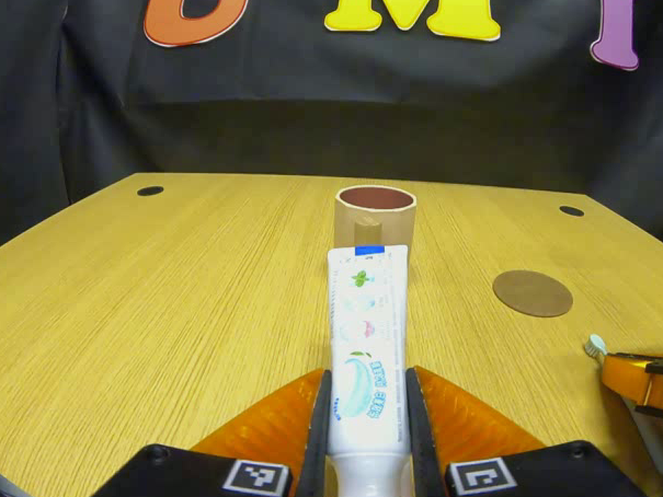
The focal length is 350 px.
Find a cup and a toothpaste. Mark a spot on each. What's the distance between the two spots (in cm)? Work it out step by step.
Cup: pixel (387, 217), depth: about 27.3 cm
Toothpaste: pixel (367, 439), depth: about 10.3 cm
Difference in the image plane: about 9.7 cm
Depth difference = 27.3 - 10.3 = 17.0 cm
Total distance = sqrt(difference in the image plane^2 + depth difference^2) = sqrt(9.7^2 + 17.0^2) = 19.6 cm
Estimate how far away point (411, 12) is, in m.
0.513
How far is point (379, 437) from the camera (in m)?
0.103
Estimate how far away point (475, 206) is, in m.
0.566
